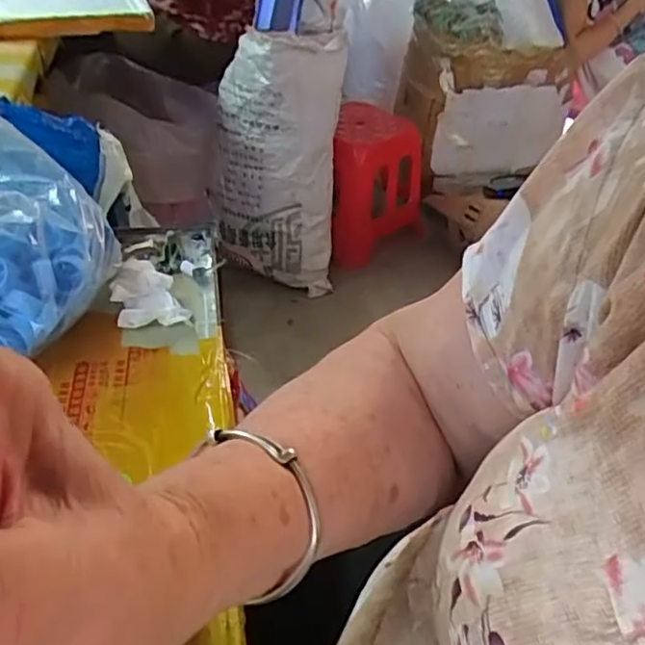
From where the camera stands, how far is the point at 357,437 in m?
0.265

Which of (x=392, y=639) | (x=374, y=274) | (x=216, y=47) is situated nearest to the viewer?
(x=392, y=639)

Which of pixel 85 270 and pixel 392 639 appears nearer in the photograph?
pixel 392 639

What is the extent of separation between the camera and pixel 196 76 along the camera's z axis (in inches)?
60.59

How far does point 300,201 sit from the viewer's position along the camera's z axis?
153.3 centimetres

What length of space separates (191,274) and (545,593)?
397mm

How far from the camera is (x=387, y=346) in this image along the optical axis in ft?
1.071

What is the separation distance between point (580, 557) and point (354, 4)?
2281mm

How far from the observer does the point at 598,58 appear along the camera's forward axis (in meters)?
1.835

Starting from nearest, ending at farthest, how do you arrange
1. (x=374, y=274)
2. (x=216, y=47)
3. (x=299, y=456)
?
(x=299, y=456) → (x=216, y=47) → (x=374, y=274)

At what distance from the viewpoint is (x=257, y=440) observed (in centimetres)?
23.8

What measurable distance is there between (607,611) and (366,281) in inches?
64.28

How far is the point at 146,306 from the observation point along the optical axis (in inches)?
18.70

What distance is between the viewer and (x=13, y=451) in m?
0.131

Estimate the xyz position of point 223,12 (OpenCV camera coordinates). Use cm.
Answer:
(-22.3, -70.1, 142.2)

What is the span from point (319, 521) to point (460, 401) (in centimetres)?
9.3

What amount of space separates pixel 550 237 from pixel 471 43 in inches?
64.93

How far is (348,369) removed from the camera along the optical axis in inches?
11.98

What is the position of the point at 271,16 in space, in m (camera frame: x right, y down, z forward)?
(-0.149, -0.900, 1.852)

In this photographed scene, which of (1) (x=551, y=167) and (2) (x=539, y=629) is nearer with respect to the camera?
(2) (x=539, y=629)

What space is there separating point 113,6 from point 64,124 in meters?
0.761

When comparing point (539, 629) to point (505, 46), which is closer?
point (539, 629)

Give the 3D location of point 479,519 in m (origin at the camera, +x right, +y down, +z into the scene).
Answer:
(0.056, 0.070, 0.224)
